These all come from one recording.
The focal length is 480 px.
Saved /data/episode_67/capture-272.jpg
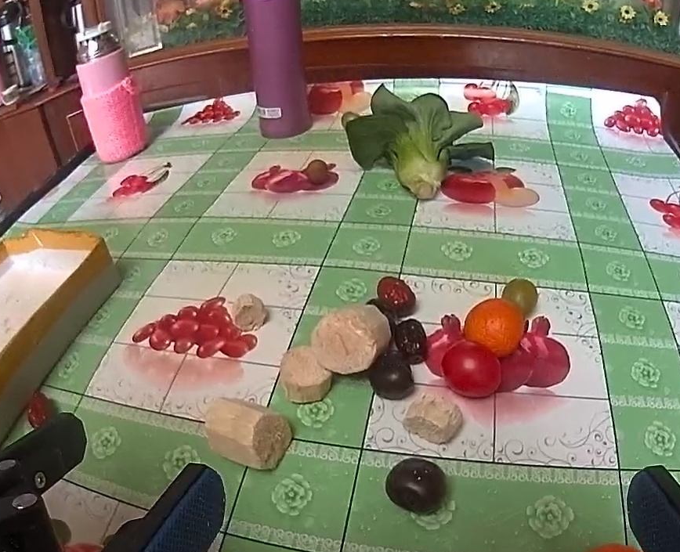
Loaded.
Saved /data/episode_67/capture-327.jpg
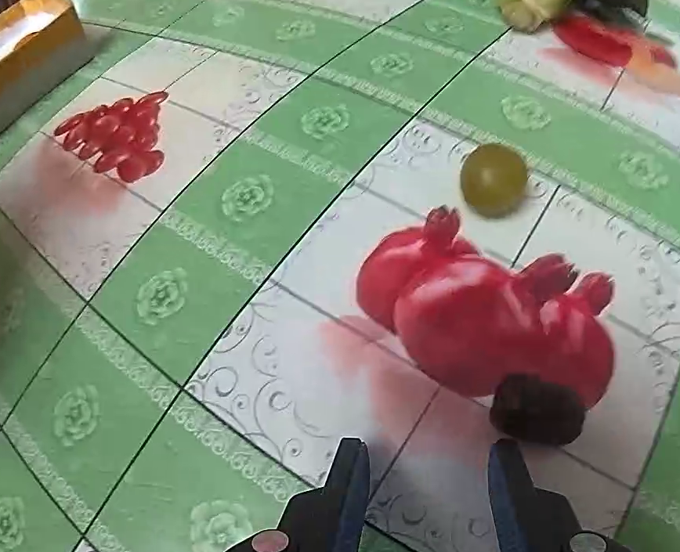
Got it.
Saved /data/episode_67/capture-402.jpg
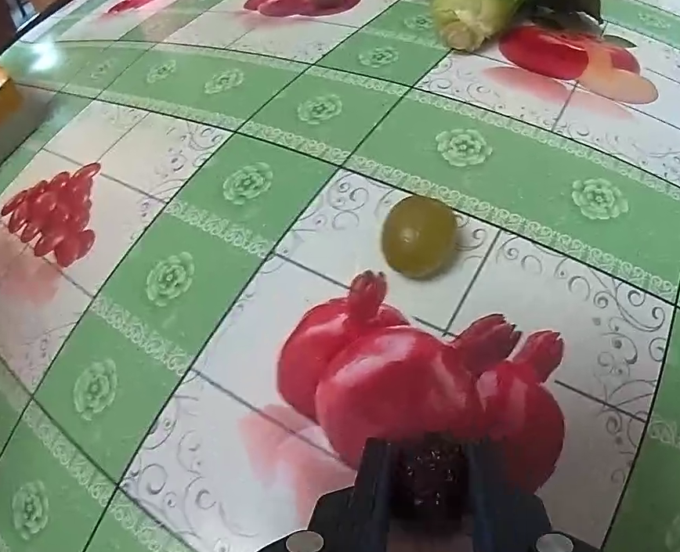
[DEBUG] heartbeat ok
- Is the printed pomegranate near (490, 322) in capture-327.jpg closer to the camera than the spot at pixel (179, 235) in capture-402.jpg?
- yep
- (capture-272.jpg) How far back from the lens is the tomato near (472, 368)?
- roughly 23.9 cm
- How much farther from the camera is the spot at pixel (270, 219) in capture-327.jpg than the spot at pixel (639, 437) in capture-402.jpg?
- 6.1 cm
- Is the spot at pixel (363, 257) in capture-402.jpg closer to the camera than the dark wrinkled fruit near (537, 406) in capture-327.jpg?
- nope
